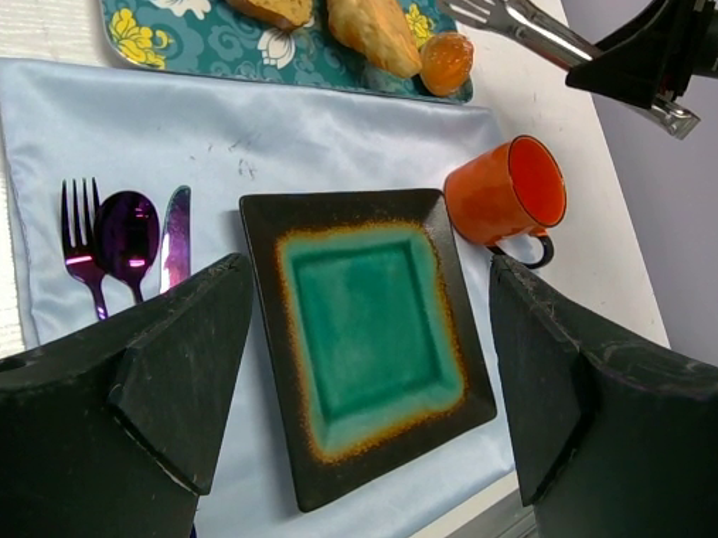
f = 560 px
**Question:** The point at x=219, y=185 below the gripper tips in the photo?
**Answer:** no

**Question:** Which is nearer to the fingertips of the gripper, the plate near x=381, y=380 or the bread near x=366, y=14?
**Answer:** the plate

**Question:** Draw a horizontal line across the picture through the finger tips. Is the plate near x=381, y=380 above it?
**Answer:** no

